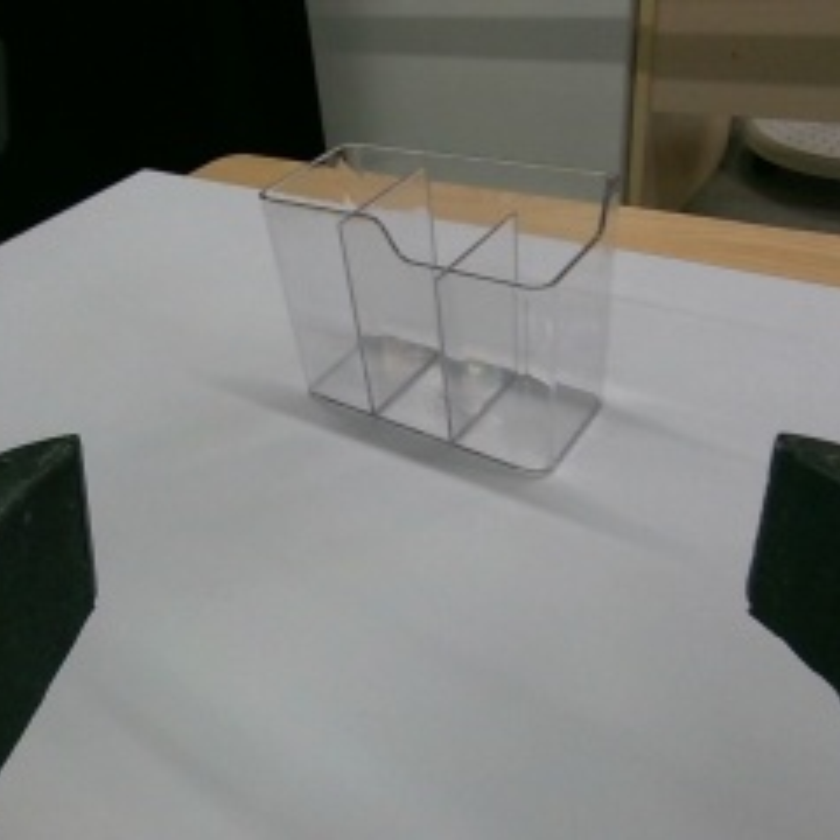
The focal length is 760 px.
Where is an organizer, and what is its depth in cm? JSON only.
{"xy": [442, 369], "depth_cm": 29.5}
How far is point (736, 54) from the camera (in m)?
1.250
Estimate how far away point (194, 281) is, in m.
0.479
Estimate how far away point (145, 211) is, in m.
0.583
